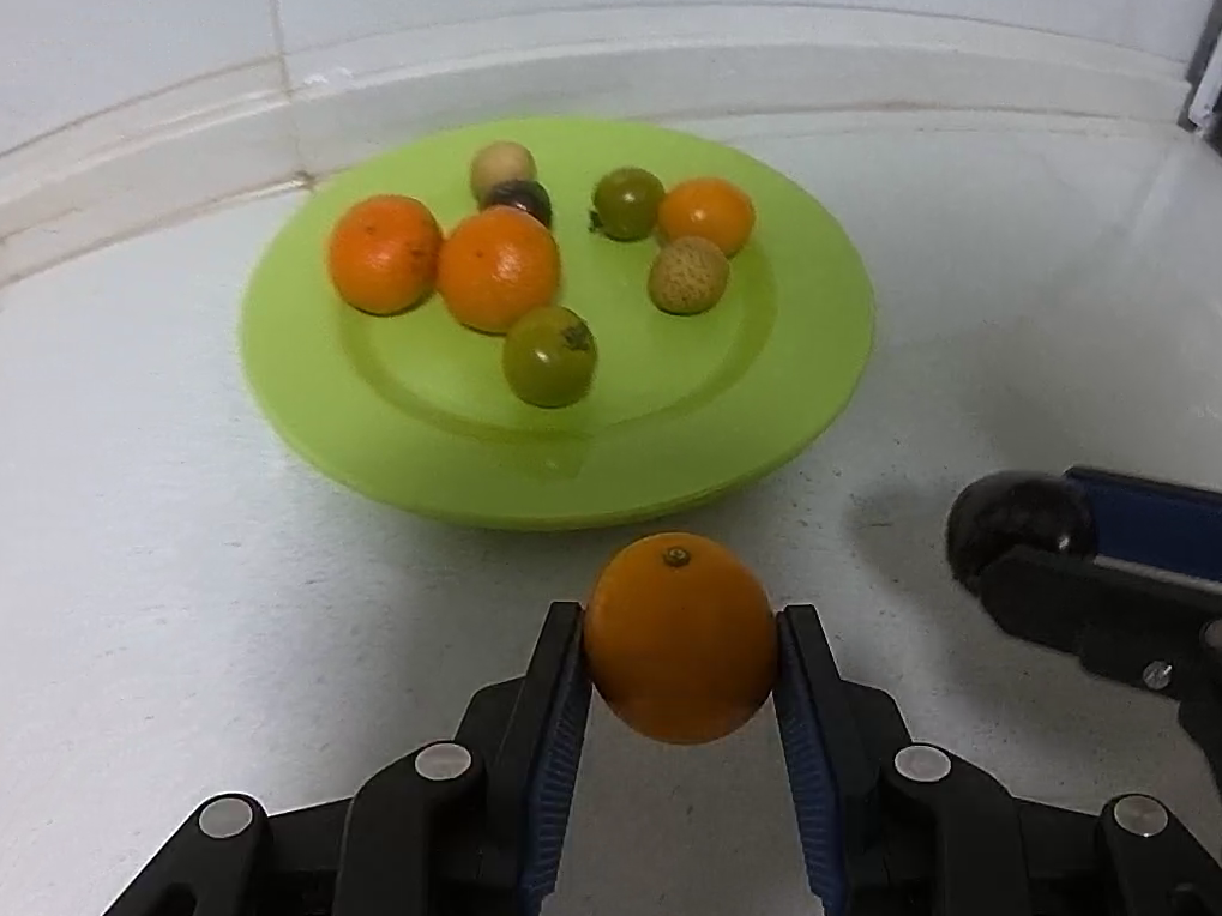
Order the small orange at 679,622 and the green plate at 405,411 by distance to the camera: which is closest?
The small orange.
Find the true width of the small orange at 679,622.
2.9 cm.
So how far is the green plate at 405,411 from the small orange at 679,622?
13.3 cm.
